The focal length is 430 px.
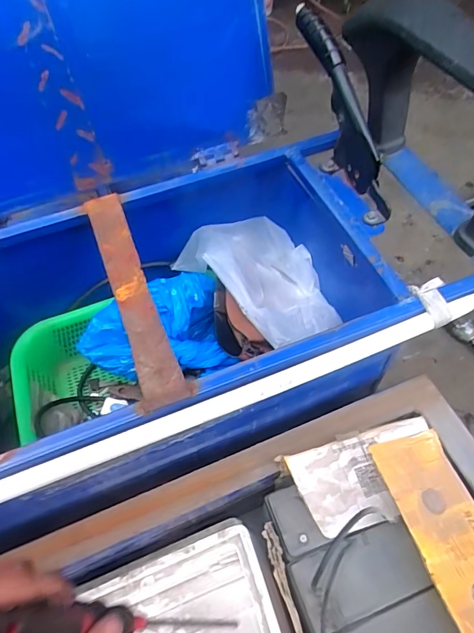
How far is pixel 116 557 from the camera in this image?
536 millimetres

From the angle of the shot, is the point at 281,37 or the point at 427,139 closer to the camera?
the point at 427,139

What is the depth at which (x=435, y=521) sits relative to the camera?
1.467 ft

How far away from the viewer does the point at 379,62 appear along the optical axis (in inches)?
20.65

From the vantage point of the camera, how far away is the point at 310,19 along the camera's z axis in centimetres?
50.6

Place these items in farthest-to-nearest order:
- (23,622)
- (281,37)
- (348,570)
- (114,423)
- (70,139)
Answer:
(281,37), (70,139), (348,570), (114,423), (23,622)

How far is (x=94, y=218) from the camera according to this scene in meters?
0.573

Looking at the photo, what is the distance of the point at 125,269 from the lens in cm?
54.3

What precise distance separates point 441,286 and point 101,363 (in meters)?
0.500

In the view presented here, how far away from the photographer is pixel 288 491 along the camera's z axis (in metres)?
0.517

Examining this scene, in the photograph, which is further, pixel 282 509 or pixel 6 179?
pixel 6 179

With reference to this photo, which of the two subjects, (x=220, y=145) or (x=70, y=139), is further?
(x=220, y=145)

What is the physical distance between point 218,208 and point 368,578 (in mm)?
546

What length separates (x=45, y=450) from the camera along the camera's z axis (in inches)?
16.17

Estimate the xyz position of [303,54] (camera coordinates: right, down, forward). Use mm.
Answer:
(288, -1142, 1857)

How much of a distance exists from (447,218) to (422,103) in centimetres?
144.4

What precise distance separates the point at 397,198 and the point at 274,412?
47.93 inches

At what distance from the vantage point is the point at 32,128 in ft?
1.744

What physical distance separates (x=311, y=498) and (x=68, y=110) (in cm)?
54.4

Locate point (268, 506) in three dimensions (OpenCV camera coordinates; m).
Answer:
(0.038, 0.229, 0.514)

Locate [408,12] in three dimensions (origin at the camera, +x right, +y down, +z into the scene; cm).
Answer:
(18.2, -32.1, 45.1)

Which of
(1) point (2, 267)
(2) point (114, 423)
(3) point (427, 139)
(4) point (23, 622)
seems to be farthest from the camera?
(3) point (427, 139)

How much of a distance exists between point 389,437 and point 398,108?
43.0 centimetres
